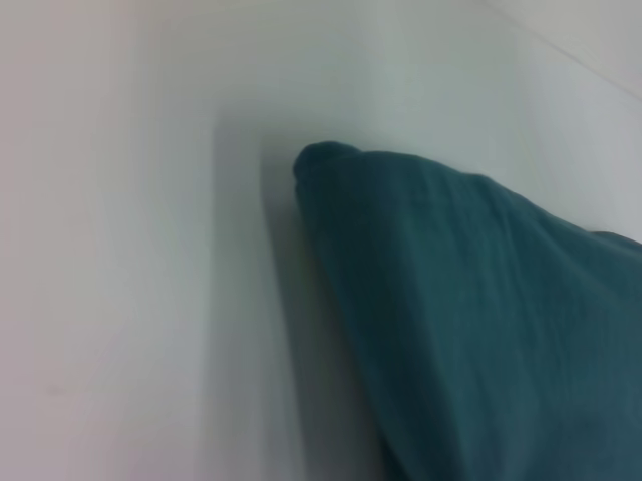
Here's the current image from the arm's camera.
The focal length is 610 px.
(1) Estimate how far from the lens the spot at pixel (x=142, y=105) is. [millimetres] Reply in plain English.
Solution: The range from the camera to the spot at pixel (x=142, y=105) is 204 millimetres.
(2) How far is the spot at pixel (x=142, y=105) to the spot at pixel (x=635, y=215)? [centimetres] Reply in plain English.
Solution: The direct distance between the spot at pixel (x=142, y=105) and the spot at pixel (x=635, y=215) works out to 35.2 centimetres.
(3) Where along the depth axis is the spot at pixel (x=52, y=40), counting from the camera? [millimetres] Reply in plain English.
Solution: Measured from the camera, the spot at pixel (x=52, y=40) is 190 millimetres away.
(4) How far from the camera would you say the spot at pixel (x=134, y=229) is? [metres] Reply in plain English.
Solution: Along the camera's viewing axis, the spot at pixel (x=134, y=229) is 0.188 metres out.
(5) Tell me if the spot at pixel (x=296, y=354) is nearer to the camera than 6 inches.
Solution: no
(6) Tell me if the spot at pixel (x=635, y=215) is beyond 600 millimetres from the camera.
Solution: no
